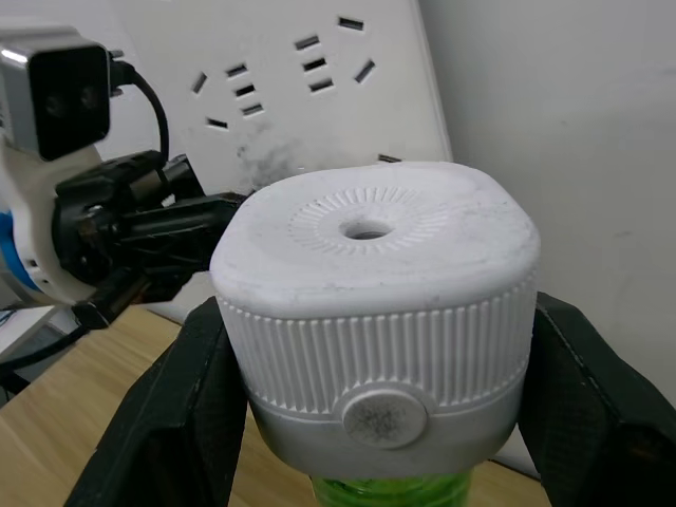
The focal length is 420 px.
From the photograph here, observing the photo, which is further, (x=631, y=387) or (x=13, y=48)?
(x=13, y=48)

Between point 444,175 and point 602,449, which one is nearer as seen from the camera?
point 602,449

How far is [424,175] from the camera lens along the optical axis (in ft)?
0.313

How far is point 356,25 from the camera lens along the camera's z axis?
122mm

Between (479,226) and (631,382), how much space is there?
32mm

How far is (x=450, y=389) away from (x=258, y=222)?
1.88 inches

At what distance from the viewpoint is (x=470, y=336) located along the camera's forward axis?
0.061 metres

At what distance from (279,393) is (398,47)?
0.105 meters

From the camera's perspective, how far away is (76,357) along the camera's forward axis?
0.600 meters

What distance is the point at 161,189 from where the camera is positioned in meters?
0.187

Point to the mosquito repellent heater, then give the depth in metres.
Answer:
[372, 316], 0.059 metres

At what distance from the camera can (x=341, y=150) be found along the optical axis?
138 millimetres

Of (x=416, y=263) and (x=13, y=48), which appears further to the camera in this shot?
(x=13, y=48)

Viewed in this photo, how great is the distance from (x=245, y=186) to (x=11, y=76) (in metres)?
0.086

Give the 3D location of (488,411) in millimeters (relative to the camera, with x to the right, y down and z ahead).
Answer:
(25, 26, 69)

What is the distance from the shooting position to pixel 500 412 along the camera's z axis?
7.0 centimetres

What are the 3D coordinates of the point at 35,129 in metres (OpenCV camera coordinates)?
(-0.111, -0.047, 0.147)

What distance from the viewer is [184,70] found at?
0.138m
